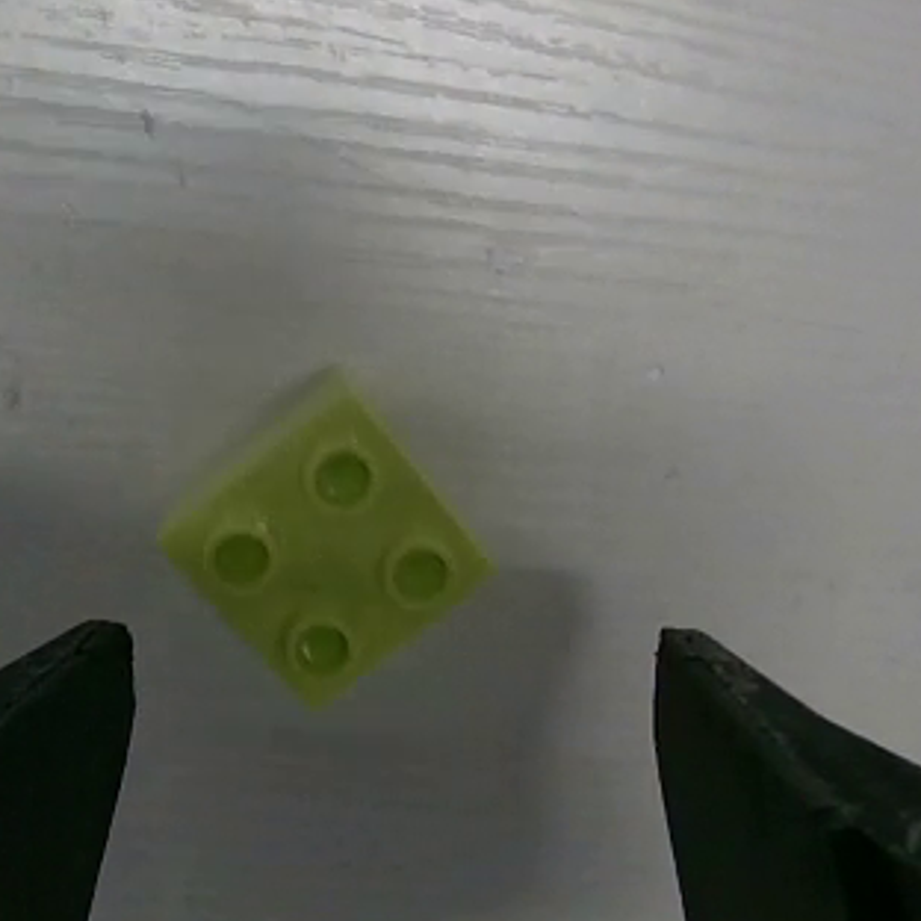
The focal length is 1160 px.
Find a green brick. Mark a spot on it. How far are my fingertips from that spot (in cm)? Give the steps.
Where the fingertips would meet: pixel (387, 652), depth ≈ 14.9 cm
Green brick: pixel (323, 541), depth ≈ 14.9 cm
Forward = object depth - fingertip depth = 14.9 - 14.9 = 0.0 cm
Right of the fingertips ≈ -0.8 cm
Down from the fingertips ≈ -1.4 cm
Distance = √(forward² + right² + down²) = √(0.0² + (-0.8)² + (-1.4)²) = 1.6 cm
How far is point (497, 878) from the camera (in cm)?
19.1
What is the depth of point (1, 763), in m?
0.105
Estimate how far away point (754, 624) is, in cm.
18.4
